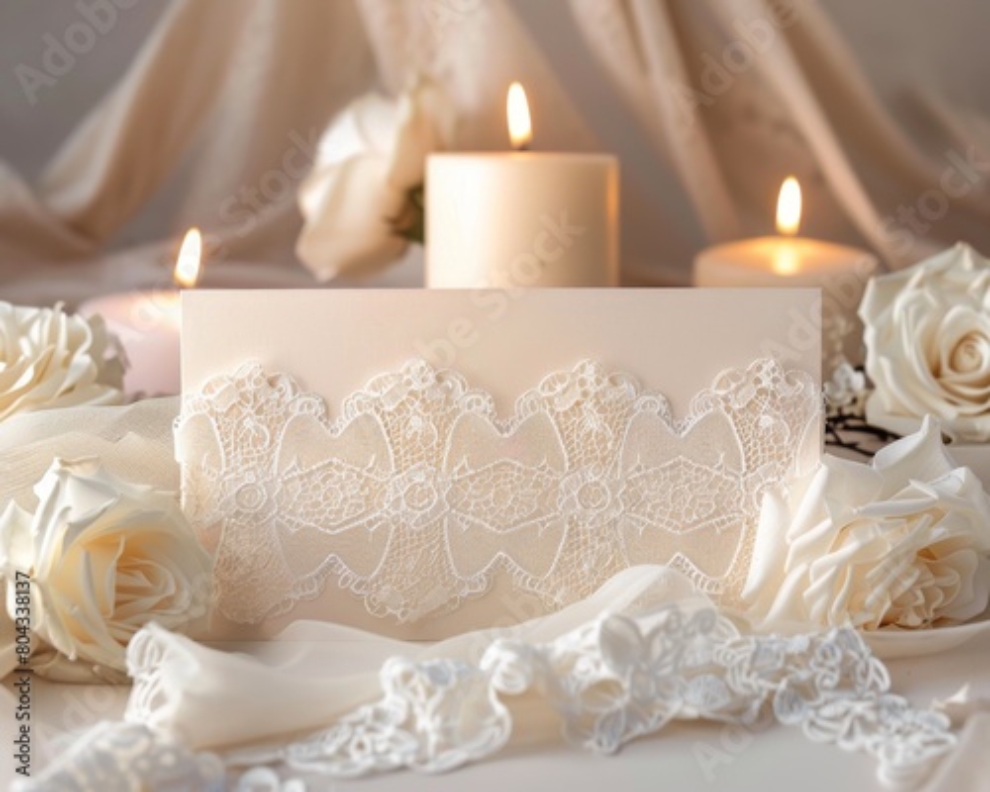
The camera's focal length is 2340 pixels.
<question>Given the white rose located at (371, 181) and the lit candle located at (521, 214), return the one closer to the camera.</question>
<answer>The closer one is the lit candle.</answer>
<question>what is distance of the candle flame located at (519, 117) to the camera</question>
<answer>Its depth is about 89.1 cm.</answer>
<question>Camera distance of point (521, 339)?</question>
<answer>It's about 69.8 cm away.</answer>
<question>What is the distance between the camera and point (311, 355)?</question>
<answer>Estimated at 70.0 cm.</answer>
<question>Find the depth of point (347, 359).</question>
<answer>69.9 cm or so.</answer>
<question>How far is point (684, 547) from me, looking through this camera?</question>
<answer>Around 69.9 cm.</answer>
